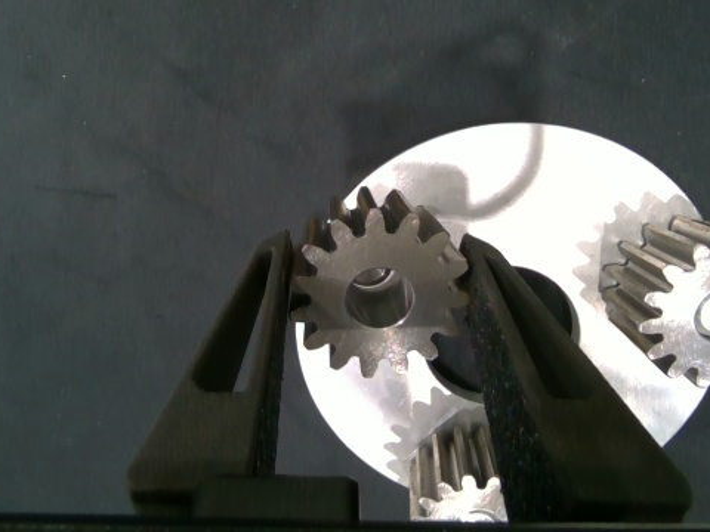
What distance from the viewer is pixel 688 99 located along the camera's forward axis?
0.146m

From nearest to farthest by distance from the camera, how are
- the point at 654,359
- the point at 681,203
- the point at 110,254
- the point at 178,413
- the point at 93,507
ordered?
the point at 178,413
the point at 654,359
the point at 681,203
the point at 110,254
the point at 93,507

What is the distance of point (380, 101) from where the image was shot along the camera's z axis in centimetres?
15.1

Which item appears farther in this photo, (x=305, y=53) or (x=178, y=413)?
(x=305, y=53)

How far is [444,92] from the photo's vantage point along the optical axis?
14.9cm

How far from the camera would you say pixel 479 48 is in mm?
145

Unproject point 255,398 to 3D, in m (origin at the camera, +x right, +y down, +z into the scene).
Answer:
(-0.016, 0.021, 0.074)

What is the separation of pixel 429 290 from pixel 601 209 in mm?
73

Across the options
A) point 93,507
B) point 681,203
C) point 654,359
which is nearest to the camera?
point 654,359

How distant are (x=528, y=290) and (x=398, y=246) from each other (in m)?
0.029

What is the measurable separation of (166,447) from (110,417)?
14.8 cm

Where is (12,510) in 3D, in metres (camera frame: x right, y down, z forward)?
(-0.156, 0.112, 0.210)

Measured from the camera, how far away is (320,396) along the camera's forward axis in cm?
17.1

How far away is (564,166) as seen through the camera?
14.6 centimetres

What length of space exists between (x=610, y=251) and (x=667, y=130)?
4.0cm

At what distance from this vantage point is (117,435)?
7.62 inches

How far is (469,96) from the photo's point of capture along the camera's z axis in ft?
0.489

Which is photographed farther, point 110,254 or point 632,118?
point 110,254

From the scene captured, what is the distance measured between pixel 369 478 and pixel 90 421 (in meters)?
0.116

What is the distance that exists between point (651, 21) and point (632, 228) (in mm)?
60

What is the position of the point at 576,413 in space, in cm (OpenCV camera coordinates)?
(3.4, 2.3, 7.5)

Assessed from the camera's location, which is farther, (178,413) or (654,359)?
(654,359)

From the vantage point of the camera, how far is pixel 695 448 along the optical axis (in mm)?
177
